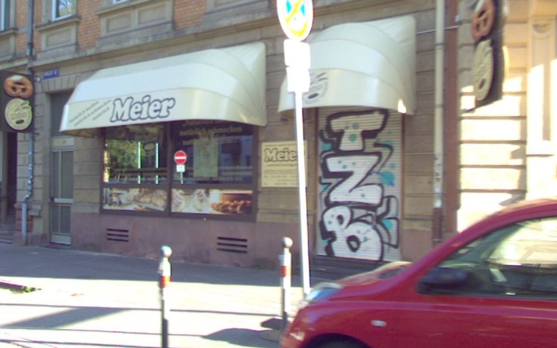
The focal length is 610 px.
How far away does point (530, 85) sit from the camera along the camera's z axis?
8803 millimetres

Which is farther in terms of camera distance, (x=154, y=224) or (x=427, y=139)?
(x=154, y=224)

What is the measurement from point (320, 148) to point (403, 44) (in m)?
2.06

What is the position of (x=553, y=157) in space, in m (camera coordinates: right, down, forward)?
(3.59, -0.21, 8.76)

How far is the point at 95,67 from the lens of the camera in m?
13.1

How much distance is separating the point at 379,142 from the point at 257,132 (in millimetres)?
2234

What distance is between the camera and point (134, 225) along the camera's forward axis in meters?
12.3

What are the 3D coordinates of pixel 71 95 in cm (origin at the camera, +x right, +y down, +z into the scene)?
(-489, -181, 1397)

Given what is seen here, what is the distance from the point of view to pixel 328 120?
1013cm

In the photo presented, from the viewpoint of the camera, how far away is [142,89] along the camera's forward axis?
1052cm

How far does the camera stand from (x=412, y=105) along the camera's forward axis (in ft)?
29.6

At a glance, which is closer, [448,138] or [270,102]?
[448,138]

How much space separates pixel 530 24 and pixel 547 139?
1.53 metres

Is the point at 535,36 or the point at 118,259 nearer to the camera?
the point at 535,36

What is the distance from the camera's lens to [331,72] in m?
8.48

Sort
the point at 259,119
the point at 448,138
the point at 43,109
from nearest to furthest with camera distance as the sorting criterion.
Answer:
1. the point at 448,138
2. the point at 259,119
3. the point at 43,109

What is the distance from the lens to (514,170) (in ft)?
28.7

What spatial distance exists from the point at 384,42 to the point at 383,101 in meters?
0.93

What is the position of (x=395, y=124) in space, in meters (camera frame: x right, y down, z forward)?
(1.69, -0.71, 9.43)

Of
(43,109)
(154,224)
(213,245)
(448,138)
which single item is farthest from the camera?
(43,109)

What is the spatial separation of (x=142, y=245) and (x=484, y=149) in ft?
22.0

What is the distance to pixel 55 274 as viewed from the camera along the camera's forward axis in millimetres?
10277

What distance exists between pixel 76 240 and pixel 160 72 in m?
4.85
